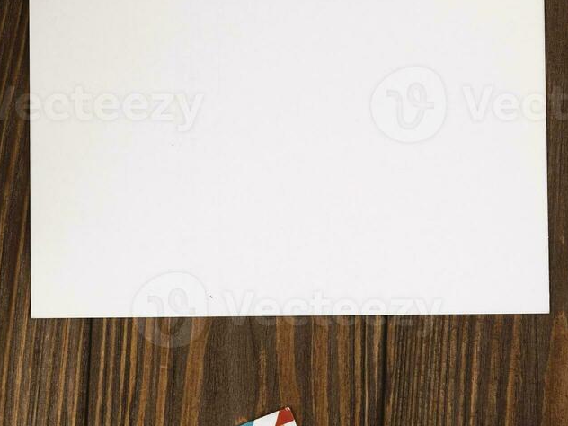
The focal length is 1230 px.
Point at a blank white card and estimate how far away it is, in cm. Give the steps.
Position in the image: (288, 131)
Edges: (31, 135), (543, 131)
Size in the image = sqrt((543 - 31)**2 + (135 - 131)**2) = 512 px
Physical size ~ 15.0 cm
Depth = focal length * physical size / size in the image = 1230 * 15.0 / 512 = 36.0 cm
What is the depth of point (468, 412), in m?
0.365
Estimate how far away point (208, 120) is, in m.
0.362
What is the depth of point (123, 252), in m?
0.361
